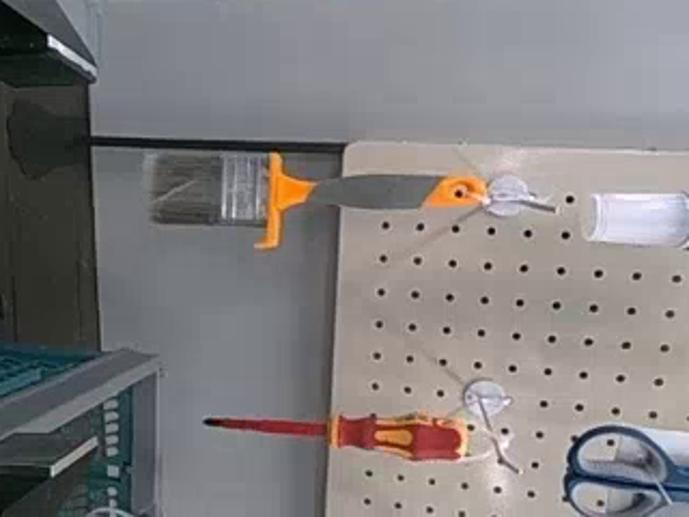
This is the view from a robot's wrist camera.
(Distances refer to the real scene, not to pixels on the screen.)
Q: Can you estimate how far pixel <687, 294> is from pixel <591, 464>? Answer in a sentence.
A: Pixel <687, 294> lies at a distance from pixel <591, 464> of about 16.3 cm.
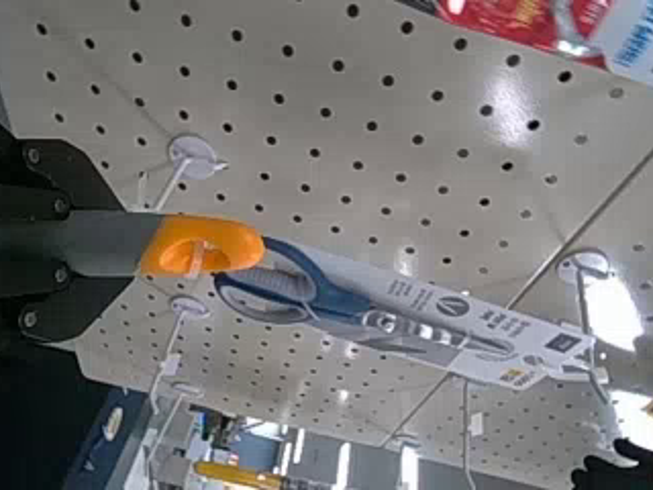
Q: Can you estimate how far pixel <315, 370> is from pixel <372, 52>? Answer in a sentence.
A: Pixel <315, 370> lies at a distance from pixel <372, 52> of about 33.1 cm.
